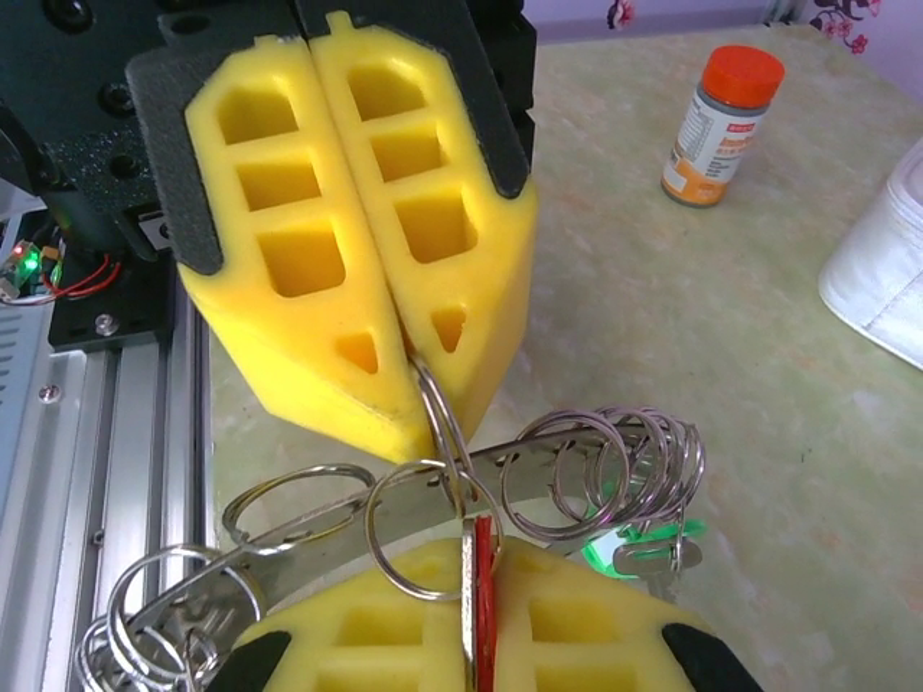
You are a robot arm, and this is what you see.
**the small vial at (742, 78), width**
Just about 5.0 cm.

